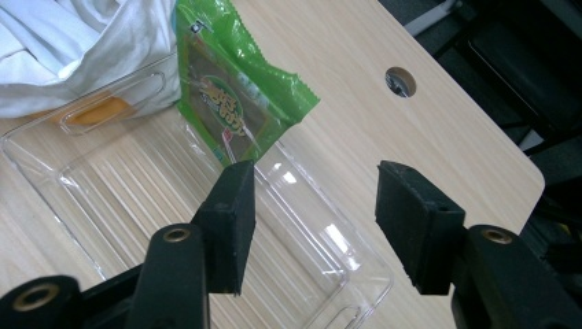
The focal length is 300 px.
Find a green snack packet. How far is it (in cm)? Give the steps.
Position in the image: (245, 100)
Opposite edges: (175, 27), (277, 139)
Size in pixels = √((277 - 175)² + (139 - 27)²) = 151 px
Actual size ≈ 10.4 cm
Depth = focal length · actual size / size in pixels = 300 · 10.4 / 151 = 20.7 cm
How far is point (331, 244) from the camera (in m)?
0.310
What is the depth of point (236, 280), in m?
0.077
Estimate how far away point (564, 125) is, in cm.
79.5
